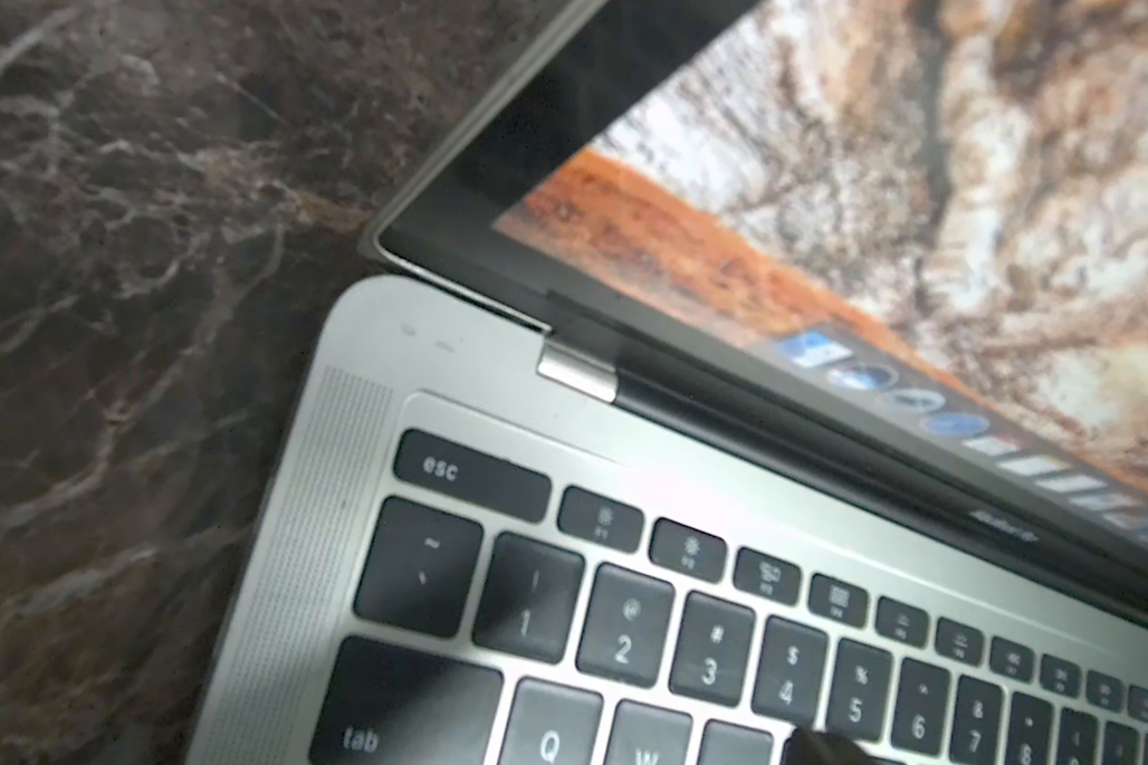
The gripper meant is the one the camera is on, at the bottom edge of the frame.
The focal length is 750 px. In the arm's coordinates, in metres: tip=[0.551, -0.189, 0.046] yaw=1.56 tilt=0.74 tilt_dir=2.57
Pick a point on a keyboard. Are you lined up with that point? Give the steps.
Keyboard: pixel (634, 764)
Going straight down, the gripper lands at: (429, 728)
Gap right in the picture ≈ 0.034 m
Gap up in the picture ≈ -0.010 m
Picture right, in the arm's axes = (cos(yaw), sin(yaw)) = (cos(1.56), sin(1.56)) = (0.011, 1.000)
Picture up, in the arm's axes = (-sin(yaw), cos(yaw)) = (-1.000, 0.011)
Move = gap right × picture right + gap up × picture up = 0.034 × (0.011, 1.000) + (-0.010) × (-1.000, 0.011) = (0.010, 0.034) m
Target = tip + move = (0.551, -0.189) + (0.010, 0.034) = (0.561, -0.155) m
Distance to move = √(0.010² + 0.034²) = 0.035 m
Lined up (within 0.02 m)? 0.035 ≥ 0.02, so no
